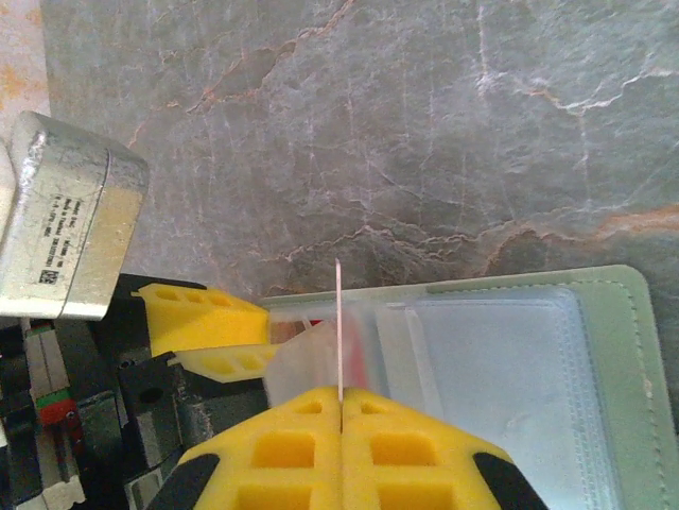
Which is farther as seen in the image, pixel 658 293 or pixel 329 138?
pixel 329 138

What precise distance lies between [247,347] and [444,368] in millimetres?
68

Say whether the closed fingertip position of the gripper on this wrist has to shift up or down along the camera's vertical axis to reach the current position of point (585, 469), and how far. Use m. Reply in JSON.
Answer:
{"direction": "down", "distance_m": 0.023}

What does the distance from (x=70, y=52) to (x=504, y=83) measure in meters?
0.40

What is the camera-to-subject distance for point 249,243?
0.680 ft

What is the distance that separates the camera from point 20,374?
11.6 centimetres

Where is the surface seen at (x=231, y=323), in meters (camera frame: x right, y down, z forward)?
(-0.049, 0.031, 0.181)

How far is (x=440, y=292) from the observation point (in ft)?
0.44

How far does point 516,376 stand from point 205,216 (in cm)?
18.2

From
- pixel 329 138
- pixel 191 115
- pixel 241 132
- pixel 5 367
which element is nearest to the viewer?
pixel 5 367

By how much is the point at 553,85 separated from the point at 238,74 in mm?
142

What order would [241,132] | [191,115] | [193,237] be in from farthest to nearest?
[193,237]
[191,115]
[241,132]

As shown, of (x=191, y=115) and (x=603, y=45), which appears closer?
(x=603, y=45)

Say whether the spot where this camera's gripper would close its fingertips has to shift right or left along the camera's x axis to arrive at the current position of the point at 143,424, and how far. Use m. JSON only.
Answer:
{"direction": "left", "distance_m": 0.052}

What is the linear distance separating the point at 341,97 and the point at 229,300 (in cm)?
10.0

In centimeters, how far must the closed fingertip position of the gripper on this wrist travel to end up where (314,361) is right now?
6.5

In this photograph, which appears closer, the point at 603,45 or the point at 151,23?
the point at 603,45

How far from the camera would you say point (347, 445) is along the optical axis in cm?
6.6

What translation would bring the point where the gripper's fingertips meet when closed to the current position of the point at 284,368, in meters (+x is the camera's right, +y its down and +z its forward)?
(-0.021, 0.005, 0.050)

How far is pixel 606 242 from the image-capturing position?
9.9 centimetres

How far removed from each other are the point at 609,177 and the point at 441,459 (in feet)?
0.25

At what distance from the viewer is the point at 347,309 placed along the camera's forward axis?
16.0cm

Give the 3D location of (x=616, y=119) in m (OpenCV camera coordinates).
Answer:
(0.063, -0.030, 0.094)

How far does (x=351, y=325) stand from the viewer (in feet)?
0.52

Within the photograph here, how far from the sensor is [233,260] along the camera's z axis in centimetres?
22.1

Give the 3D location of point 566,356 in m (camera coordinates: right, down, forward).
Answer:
(0.059, 0.028, 0.108)

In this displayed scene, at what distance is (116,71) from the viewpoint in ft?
0.97
